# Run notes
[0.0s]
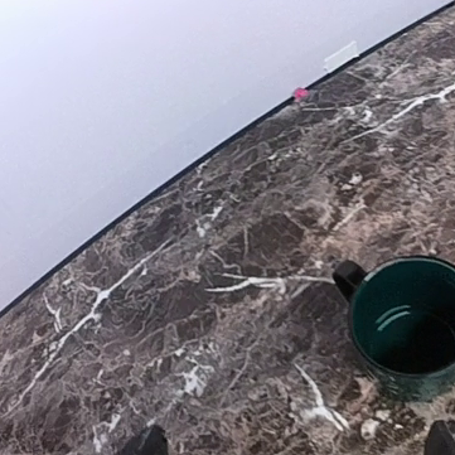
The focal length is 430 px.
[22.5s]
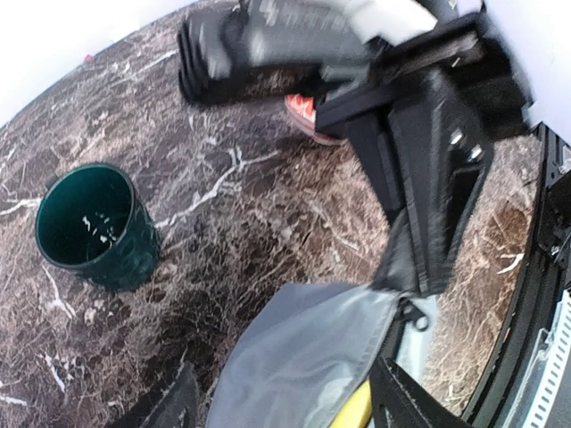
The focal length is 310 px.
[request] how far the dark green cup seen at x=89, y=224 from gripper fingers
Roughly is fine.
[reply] About 239 mm.
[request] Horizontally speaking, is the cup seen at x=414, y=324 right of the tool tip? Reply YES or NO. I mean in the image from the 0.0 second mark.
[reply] YES.
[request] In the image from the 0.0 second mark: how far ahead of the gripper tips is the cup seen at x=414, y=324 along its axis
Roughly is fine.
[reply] About 208 mm.
